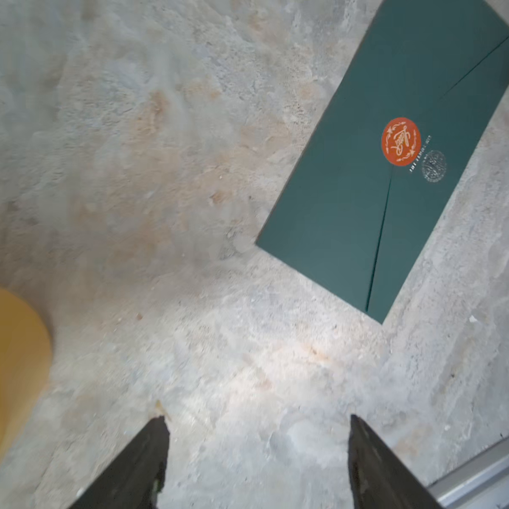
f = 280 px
> distance left right from fingers to the dark green envelope near (391, 199) in centimeters? Count left as positive.
-9.4
> Would the gripper still be short of the dark green envelope near (391, 199) after advancing 6 cm in the direction it points? Return a boolean.
True
> In the gripper's frame, what's the up/down move from the current aim to the dark green envelope near (391, 199) in centimeters? Positive means up.
3.6
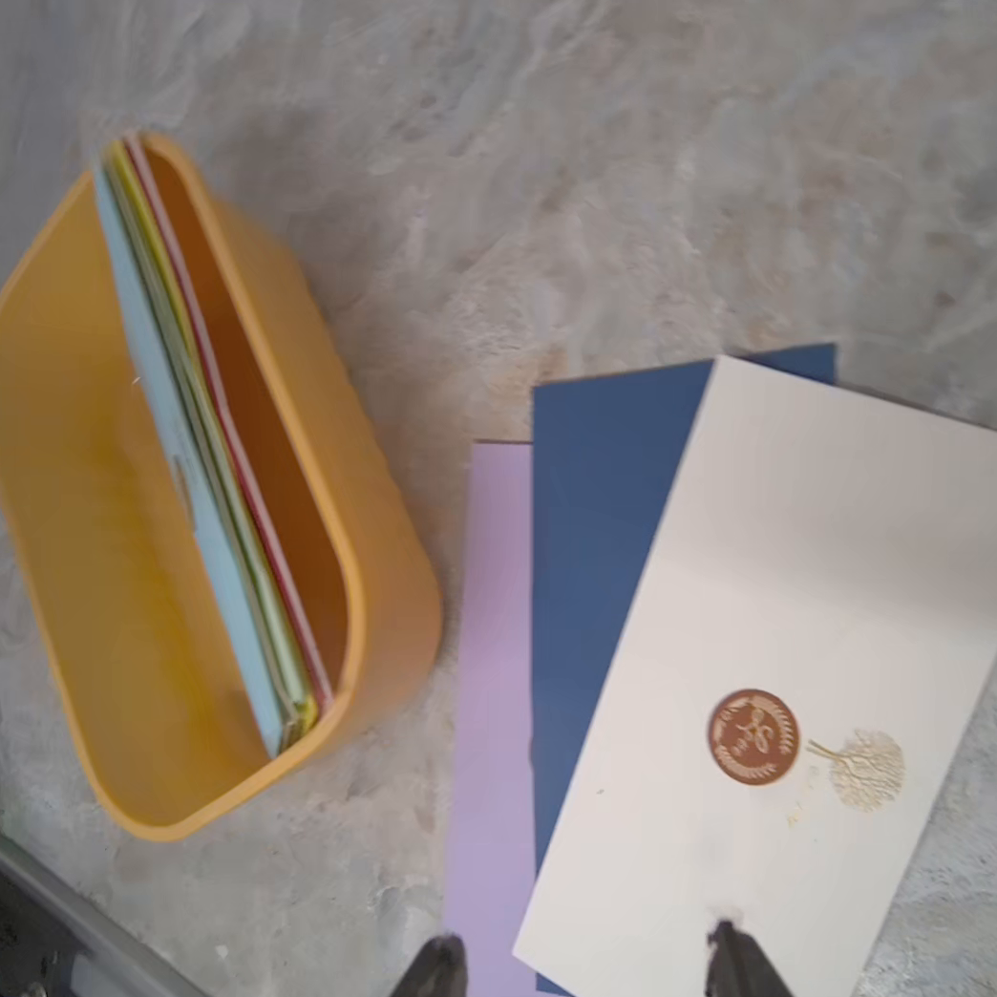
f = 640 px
> distance left right from fingers to the cream envelope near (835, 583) in centimeters? Count left as positive.
-8.3
> Would the gripper still be short of the cream envelope after advancing 30 cm in the direction it points? Return a boolean.
False
